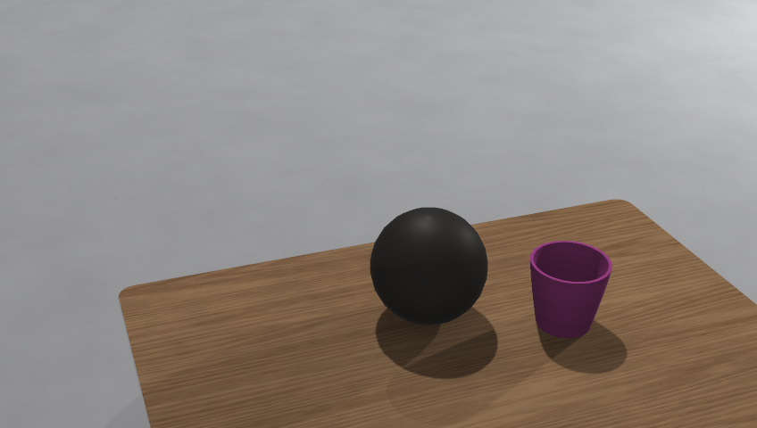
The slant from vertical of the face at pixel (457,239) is 53°.
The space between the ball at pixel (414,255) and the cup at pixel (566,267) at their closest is 2.4 cm.
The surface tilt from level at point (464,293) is 90°.
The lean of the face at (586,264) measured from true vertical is 9°.
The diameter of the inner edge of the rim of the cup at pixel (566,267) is 4.2 cm.
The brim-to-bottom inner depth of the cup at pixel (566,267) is 3.4 cm.
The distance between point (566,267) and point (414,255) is 10.2 cm.
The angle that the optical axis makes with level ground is 29°.
